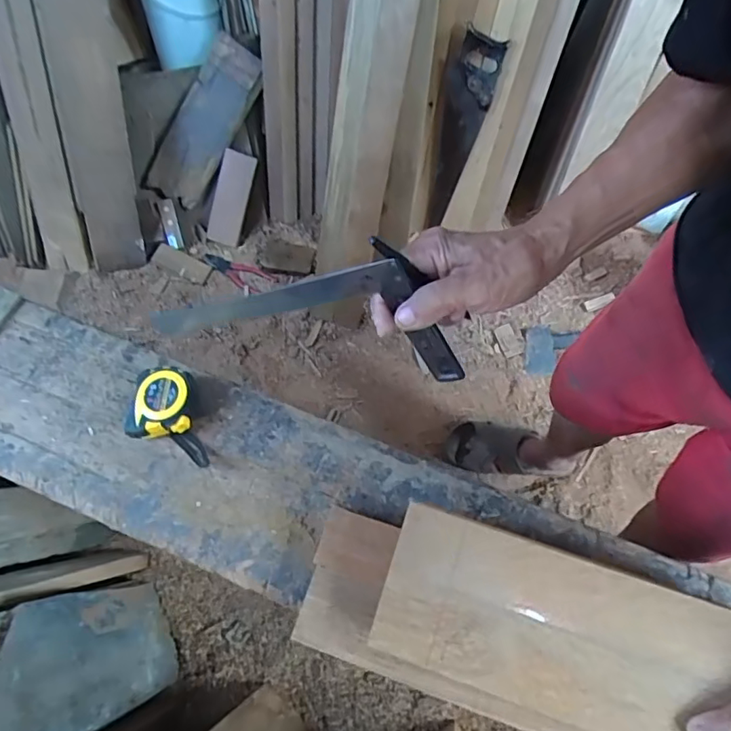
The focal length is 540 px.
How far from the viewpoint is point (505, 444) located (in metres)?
1.15

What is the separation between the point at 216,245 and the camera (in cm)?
134.4

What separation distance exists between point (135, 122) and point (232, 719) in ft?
3.77

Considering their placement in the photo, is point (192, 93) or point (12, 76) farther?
point (192, 93)

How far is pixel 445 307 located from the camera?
1.236 ft

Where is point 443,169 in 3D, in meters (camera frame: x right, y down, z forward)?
(0.181, -0.455, 1.249)

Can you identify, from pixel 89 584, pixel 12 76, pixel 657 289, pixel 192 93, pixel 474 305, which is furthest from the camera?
pixel 192 93

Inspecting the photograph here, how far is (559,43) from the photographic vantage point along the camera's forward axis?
1.09 m

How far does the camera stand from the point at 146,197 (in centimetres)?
128.3

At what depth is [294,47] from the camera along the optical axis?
1.09 m

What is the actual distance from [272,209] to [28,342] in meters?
0.82

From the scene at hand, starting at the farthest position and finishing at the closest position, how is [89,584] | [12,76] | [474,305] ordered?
[12,76] → [89,584] → [474,305]

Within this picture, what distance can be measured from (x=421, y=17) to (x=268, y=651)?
3.840 ft

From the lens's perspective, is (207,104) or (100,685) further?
(207,104)

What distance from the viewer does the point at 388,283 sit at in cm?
38.9

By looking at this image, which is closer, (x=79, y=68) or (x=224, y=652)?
(x=224, y=652)

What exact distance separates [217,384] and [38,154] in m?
0.82

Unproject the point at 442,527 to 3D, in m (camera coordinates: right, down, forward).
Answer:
(0.063, 0.133, 0.445)

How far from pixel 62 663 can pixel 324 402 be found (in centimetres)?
67.1

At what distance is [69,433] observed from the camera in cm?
57.9

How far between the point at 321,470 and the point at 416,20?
0.87m

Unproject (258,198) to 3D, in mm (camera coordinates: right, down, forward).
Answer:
(-266, -414, 1337)

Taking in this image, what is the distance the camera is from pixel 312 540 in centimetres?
53.1
